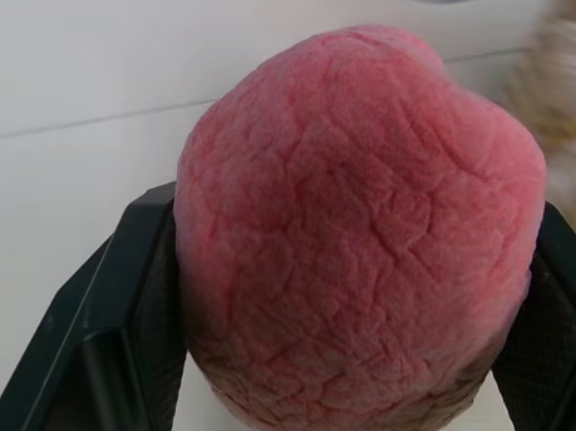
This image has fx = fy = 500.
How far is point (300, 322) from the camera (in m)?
0.06
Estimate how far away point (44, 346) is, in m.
0.06
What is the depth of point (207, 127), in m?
0.07
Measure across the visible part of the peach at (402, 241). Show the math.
Actual size ≈ 4.9 cm
Endpoints: (176, 241), (535, 241)
Size in pixels = 535 - 176 = 359 px
